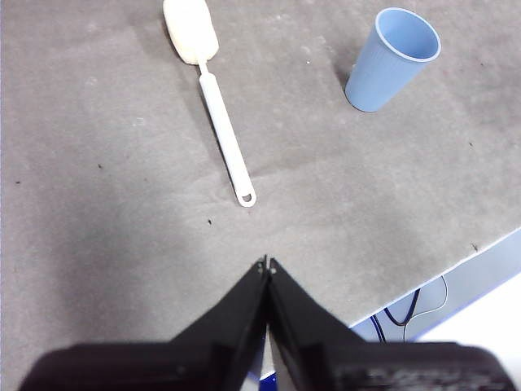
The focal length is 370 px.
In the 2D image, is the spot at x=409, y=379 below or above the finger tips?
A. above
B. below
B
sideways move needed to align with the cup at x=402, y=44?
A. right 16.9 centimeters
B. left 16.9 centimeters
A
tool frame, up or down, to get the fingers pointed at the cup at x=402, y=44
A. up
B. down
A
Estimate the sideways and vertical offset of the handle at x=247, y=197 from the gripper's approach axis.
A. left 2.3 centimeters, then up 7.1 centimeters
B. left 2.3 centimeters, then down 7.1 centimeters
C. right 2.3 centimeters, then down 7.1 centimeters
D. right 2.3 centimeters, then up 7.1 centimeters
B
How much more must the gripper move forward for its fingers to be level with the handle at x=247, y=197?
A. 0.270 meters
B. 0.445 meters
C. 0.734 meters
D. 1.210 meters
A
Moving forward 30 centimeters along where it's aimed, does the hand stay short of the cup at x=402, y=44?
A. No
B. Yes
B
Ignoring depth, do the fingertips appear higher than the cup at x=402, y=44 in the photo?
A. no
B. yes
A
